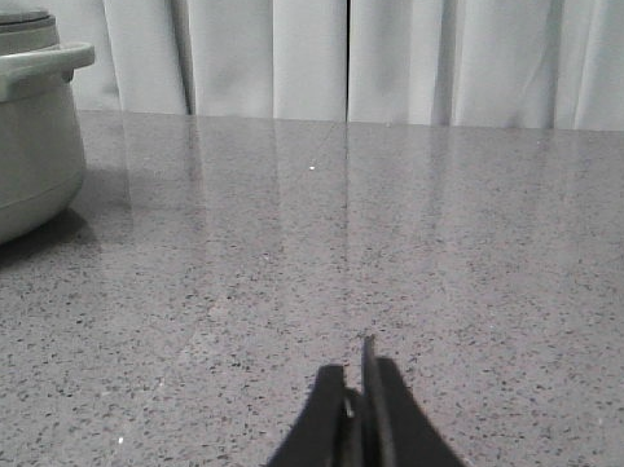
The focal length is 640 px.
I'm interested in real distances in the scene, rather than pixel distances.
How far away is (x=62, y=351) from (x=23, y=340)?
0.024 metres

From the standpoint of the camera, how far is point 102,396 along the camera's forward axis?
0.278m

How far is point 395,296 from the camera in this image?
355mm

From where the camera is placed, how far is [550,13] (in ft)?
2.266

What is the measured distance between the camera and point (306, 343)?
0.312m

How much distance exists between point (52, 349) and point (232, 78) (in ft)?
1.750

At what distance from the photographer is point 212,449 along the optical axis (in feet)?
0.804

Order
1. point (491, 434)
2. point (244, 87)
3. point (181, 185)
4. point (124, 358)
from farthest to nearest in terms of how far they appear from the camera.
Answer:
point (244, 87)
point (181, 185)
point (124, 358)
point (491, 434)

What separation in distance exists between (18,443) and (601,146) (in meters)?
0.605

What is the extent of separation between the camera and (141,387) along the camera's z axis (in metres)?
0.282

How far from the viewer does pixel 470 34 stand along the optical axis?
71.2 centimetres

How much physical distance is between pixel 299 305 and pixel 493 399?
12.0cm

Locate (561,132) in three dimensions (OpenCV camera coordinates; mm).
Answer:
(285, -116, 719)

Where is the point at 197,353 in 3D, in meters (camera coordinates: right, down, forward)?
(-0.054, 0.057, 0.306)

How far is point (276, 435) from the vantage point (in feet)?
0.824

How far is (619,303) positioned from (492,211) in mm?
152

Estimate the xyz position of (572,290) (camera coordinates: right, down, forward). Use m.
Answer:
(0.150, 0.033, 0.360)

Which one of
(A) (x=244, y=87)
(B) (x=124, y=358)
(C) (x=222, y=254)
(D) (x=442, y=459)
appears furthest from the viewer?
(A) (x=244, y=87)

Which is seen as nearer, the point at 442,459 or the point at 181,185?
the point at 442,459

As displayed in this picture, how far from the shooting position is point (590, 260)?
39.8 centimetres

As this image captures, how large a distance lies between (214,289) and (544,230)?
23.6 cm

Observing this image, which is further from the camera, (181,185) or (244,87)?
(244,87)

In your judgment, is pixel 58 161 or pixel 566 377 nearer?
pixel 566 377
